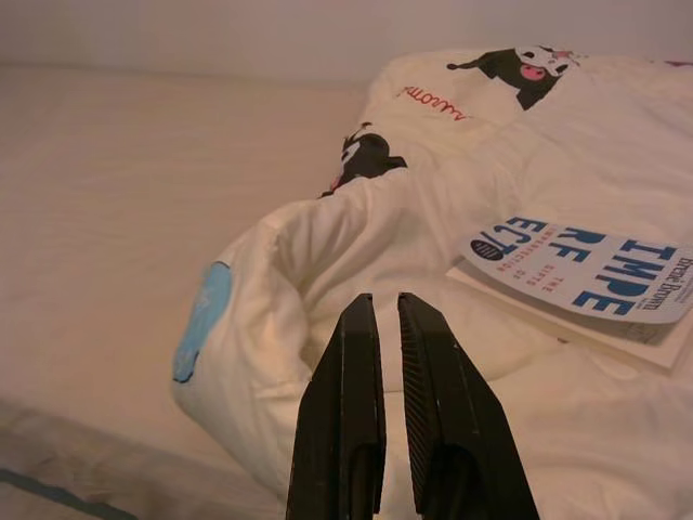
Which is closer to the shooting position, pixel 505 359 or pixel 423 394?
pixel 423 394

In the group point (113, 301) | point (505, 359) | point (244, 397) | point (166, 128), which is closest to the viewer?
point (244, 397)

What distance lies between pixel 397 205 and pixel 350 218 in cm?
6.1

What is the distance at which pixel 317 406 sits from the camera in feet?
0.242

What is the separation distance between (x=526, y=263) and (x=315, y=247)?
0.677 ft

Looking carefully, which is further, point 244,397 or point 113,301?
point 113,301

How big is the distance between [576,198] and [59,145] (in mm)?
880

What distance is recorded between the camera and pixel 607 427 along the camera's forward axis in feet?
0.966

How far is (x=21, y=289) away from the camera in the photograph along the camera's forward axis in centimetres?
53.1

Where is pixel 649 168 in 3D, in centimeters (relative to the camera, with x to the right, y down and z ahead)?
(33.5, -9.3, 48.1)

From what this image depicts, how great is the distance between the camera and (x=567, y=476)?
272 millimetres

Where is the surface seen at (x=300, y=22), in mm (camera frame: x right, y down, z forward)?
(-88, -472, 900)

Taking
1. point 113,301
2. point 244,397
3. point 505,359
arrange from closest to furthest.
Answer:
1. point 244,397
2. point 505,359
3. point 113,301

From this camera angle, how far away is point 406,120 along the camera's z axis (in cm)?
67.2

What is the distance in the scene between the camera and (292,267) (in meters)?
0.311

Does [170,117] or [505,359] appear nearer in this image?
[505,359]

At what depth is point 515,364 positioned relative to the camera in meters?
0.349

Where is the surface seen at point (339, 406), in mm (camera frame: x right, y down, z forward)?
(-1, 25, 72)

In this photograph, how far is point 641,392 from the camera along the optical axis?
30.6 cm

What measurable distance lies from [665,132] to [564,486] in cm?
43.8

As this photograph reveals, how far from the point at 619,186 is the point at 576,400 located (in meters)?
0.283

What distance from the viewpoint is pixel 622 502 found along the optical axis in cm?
26.0

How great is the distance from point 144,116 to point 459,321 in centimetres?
80.2
